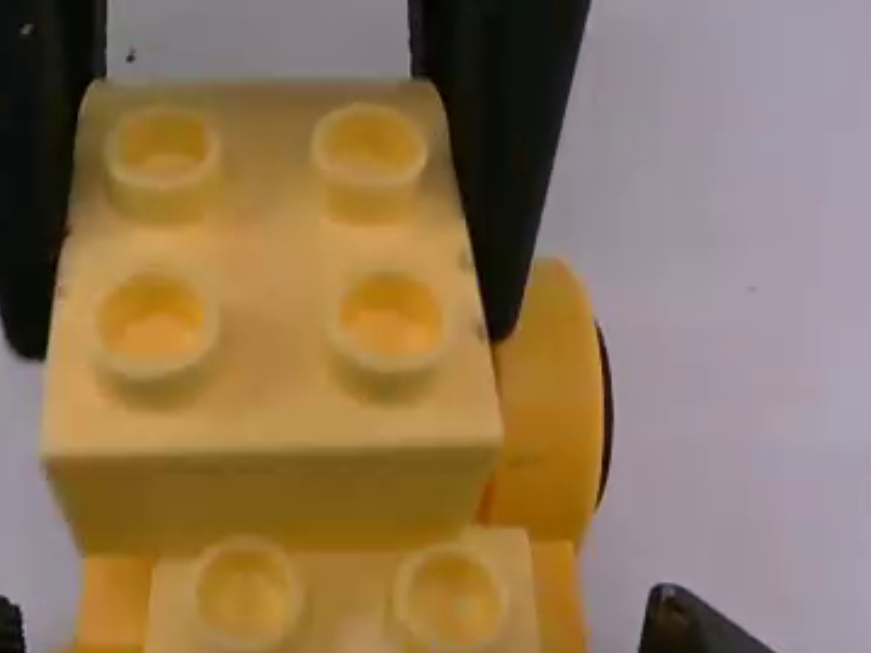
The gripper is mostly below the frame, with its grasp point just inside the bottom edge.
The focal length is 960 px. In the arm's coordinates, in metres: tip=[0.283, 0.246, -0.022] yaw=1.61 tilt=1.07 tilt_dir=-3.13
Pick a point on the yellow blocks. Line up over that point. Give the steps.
Yellow blocks: at (275, 435)
Spot straight below the gripper: (330, 646)
Offset right in the image ≈ -0.006 m
Offset up in the image ≈ 0.003 m
Image right, in the arm's axes = (cos(yaw), sin(yaw)) = (cos(1.61), sin(1.61)) = (-0.039, 0.999)
Image up, in the arm's axes = (-sin(yaw), cos(yaw)) = (-0.999, -0.039)
Move = offset right × image right + offset up × image up = -0.006 × (-0.039, 0.999) + 0.003 × (-0.999, -0.039) = (-0.003, -0.006) m
New position = tip + move = (0.283, 0.246) + (-0.003, -0.006) = (0.280, 0.240) m
Distance to move = √((-0.003)² + (-0.006)²) = 0.007 m
Lined up to begin with (within 0.02 m)? 0.007 < 0.02, so yes
